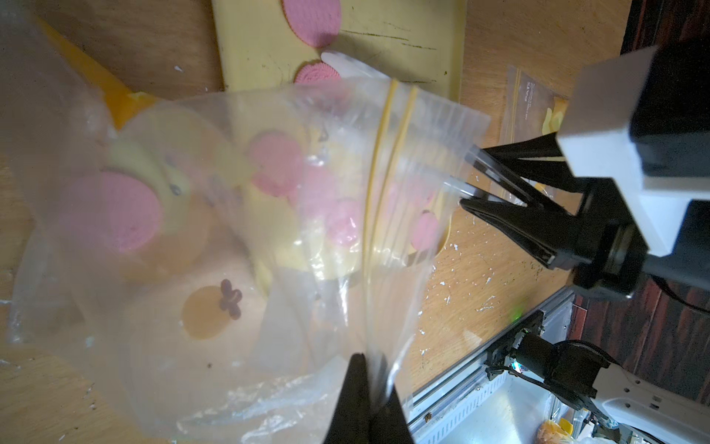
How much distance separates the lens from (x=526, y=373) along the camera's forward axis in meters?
0.50

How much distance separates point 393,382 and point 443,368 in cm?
38.2

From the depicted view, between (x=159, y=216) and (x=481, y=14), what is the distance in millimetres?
352

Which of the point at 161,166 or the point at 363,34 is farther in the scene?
the point at 363,34

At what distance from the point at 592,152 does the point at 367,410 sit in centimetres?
11.3

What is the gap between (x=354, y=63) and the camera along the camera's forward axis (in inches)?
7.62

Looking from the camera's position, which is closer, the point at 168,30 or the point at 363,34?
the point at 168,30

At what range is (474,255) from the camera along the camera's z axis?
373mm

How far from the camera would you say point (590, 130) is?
0.292 feet

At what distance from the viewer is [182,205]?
14.4 centimetres

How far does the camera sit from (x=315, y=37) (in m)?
0.18

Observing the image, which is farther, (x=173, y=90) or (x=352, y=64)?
(x=352, y=64)

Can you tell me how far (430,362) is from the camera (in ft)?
1.21

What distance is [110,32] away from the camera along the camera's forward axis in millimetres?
129

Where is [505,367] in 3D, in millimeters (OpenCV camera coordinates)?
(277, 261, 483)

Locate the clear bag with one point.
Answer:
[268,307]

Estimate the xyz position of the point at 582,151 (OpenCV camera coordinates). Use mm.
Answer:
(83, -26, 94)

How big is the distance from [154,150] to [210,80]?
0.05m
